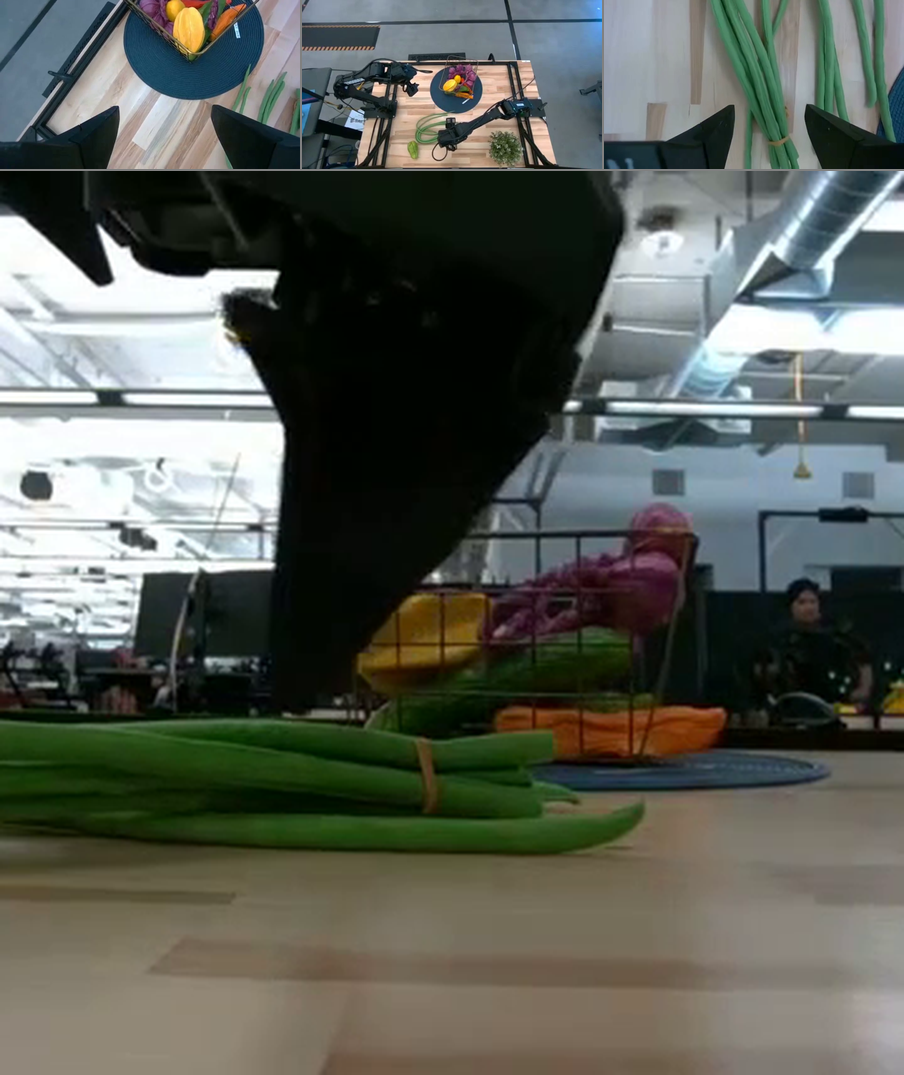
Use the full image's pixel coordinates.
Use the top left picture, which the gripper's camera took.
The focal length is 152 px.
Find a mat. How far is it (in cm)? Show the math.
Location: (197, 74)
Endpoints: (126, 55), (261, 51)
Apparent size = √((261 - 126)² + (55 - 51)²) = 135 px
Actual size ≈ 35.8 cm
Distance from the camera = focal length · actual size / apparent size = 152 · 35.8 / 135 = 40.3 cm
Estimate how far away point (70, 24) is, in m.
1.499
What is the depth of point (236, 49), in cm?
39.6
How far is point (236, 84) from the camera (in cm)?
37.8
